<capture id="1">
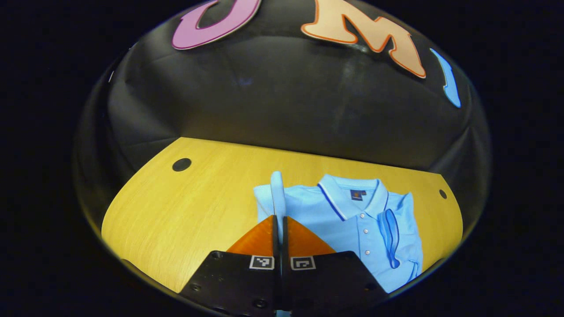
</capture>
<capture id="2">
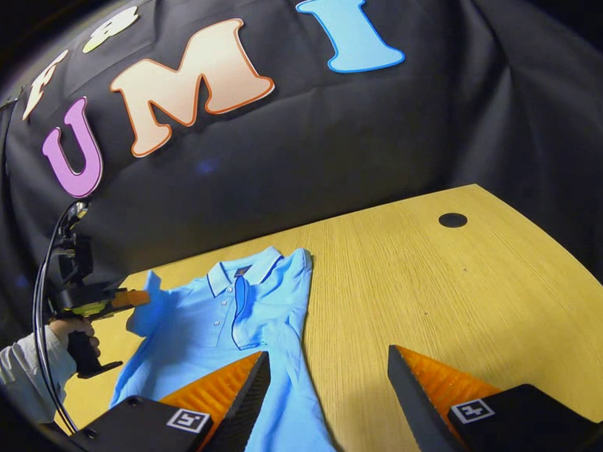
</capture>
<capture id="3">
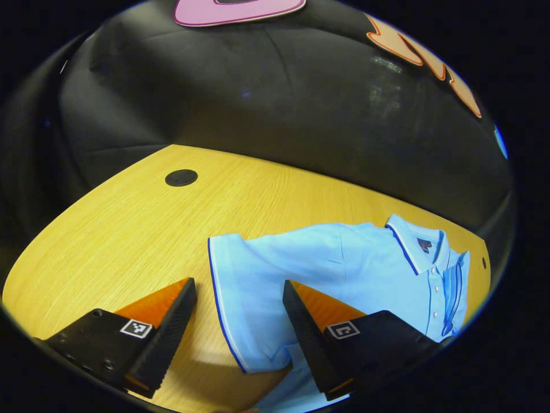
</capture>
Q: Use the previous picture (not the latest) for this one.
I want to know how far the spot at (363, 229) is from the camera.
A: 0.479 meters.
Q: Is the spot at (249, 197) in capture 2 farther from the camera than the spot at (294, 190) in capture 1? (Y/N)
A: Y.
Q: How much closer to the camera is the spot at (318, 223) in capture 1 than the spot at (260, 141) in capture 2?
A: 0.280 meters.
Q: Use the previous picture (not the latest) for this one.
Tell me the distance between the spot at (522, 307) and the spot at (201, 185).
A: 0.625 meters.
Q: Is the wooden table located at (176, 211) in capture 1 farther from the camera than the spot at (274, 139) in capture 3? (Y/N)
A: N.
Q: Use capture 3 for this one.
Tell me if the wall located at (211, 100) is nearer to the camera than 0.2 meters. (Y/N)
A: N.
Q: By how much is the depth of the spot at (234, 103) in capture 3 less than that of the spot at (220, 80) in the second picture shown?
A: 0.148 meters.
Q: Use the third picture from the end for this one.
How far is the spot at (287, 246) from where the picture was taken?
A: 0.086 meters.
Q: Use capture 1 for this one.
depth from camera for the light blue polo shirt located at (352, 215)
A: 0.200 meters.
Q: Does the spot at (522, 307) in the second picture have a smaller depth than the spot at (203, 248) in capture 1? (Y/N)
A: N.
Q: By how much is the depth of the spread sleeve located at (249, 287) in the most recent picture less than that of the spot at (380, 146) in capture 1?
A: 0.165 meters.
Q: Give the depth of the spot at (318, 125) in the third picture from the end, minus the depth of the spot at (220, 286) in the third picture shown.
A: 0.166 meters.
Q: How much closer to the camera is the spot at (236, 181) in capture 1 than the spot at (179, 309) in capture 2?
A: 0.164 meters.
